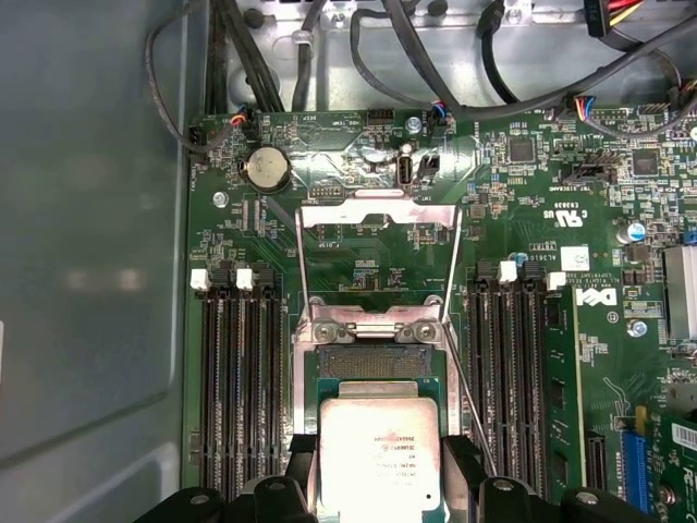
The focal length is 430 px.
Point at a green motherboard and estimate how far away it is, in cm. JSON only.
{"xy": [572, 343], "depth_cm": 16.9}
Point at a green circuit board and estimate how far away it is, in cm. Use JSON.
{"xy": [502, 171], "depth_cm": 20.6}
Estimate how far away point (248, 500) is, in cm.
10.0
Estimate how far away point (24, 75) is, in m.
0.112
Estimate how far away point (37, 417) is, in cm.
11.6
